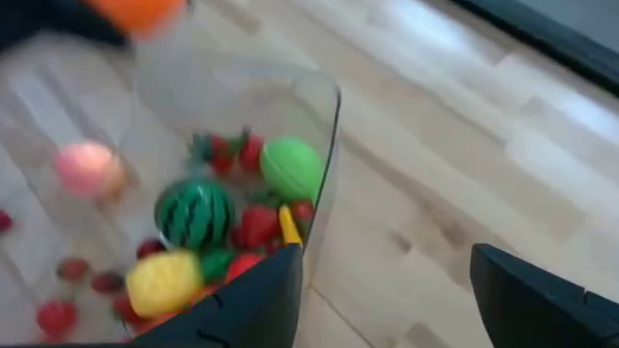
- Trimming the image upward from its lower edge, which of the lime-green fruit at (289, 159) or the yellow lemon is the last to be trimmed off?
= the lime-green fruit
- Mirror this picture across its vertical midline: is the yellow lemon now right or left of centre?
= right
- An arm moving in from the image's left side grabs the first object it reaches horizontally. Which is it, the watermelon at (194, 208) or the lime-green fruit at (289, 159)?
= the watermelon
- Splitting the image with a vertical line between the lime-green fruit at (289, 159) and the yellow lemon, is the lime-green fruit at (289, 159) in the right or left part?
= right
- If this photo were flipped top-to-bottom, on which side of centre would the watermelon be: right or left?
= left
